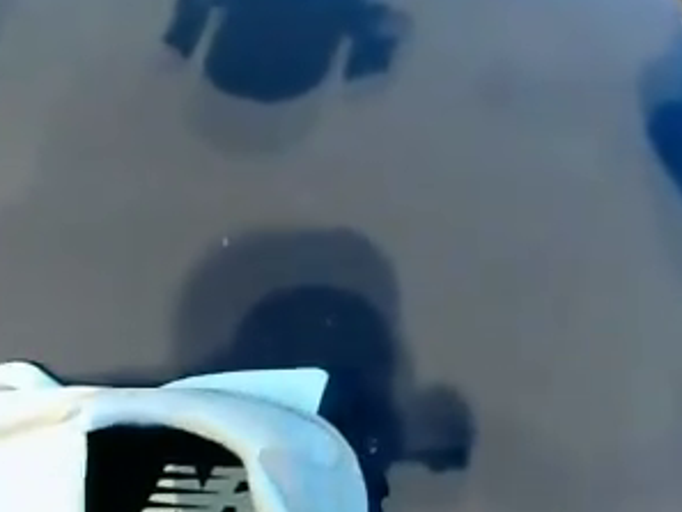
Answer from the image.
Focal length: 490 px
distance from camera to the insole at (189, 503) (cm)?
16.5 cm
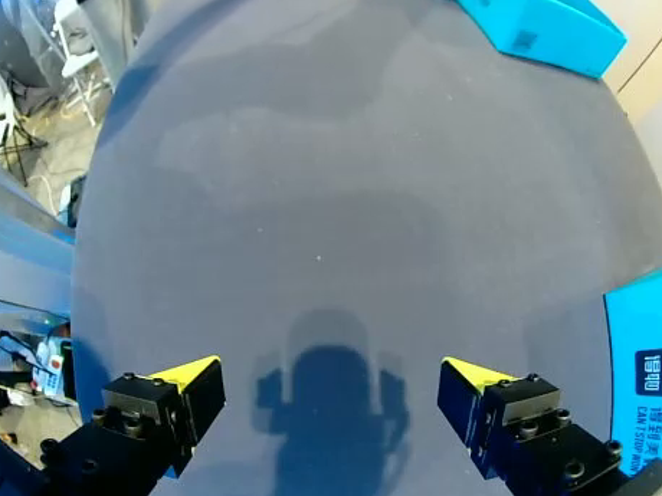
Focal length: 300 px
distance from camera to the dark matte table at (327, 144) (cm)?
31.2 cm
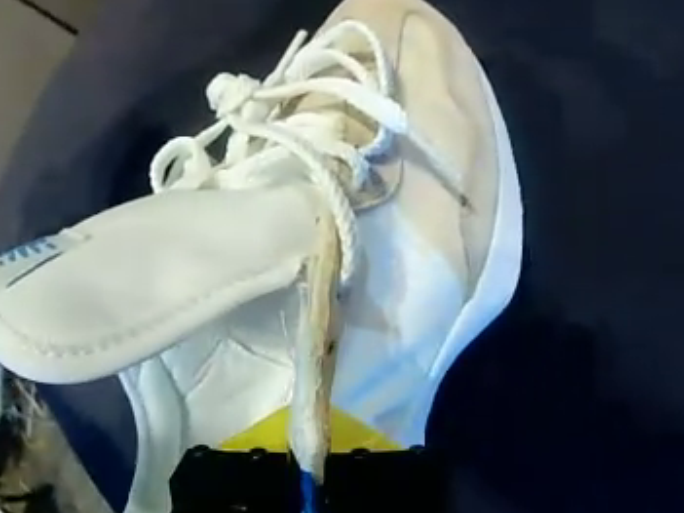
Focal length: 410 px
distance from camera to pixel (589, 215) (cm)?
23.3 cm
